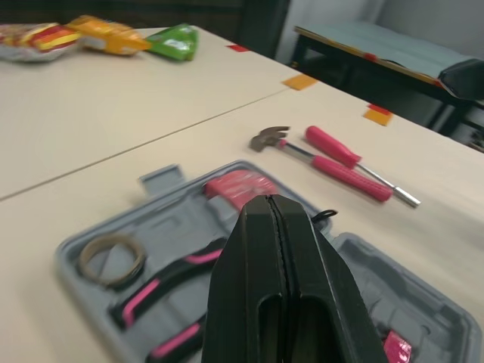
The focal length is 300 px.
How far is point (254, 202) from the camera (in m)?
0.085
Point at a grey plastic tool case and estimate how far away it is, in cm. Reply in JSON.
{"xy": [178, 222], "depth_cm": 24.2}
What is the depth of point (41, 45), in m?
0.407
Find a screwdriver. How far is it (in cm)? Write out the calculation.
Position in the image: (316, 136)
Opposite edges: (306, 130), (418, 205)
Span in pixels = √((418 − 306)² + (205 − 130)²) = 135 px
True span ≈ 17.2 cm
Distance = focal length × true span / span in pixels = 300 × 17.2 / 135 = 38.2 cm
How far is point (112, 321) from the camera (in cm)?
16.6
